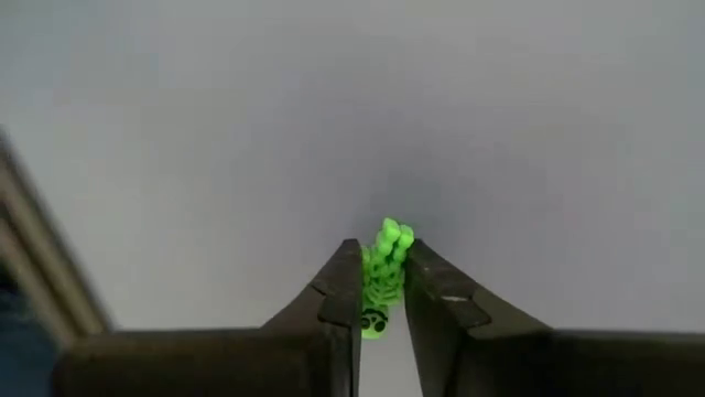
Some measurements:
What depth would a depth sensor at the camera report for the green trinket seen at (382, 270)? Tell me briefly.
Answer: Around 96 mm.
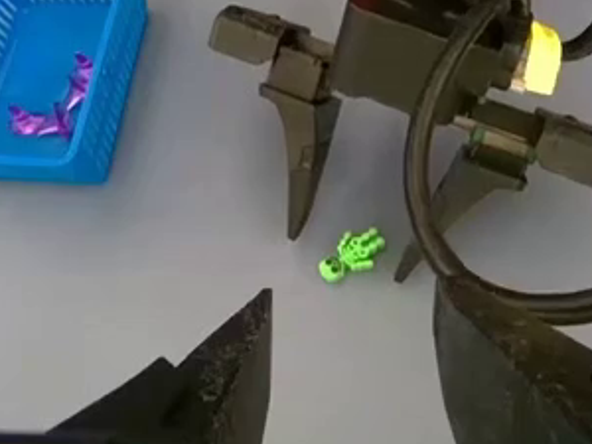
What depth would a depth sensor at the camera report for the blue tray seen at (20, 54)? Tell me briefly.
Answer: Around 395 mm.
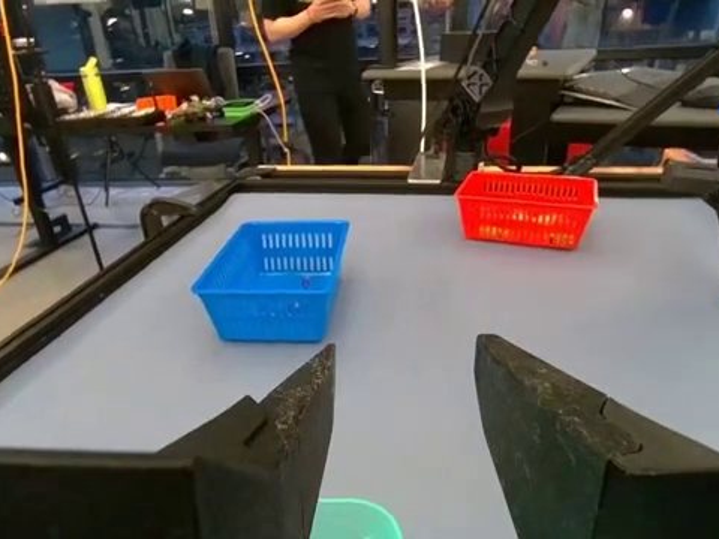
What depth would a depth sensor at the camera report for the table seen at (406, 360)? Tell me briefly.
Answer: Around 378 mm.
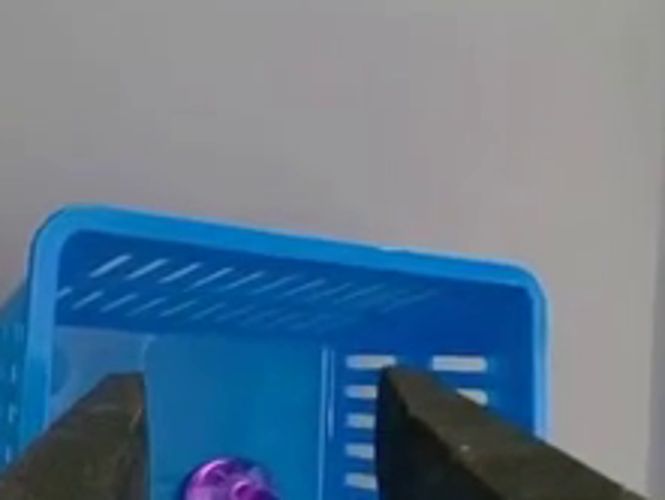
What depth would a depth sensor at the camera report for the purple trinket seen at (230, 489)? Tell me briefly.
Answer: Around 215 mm.
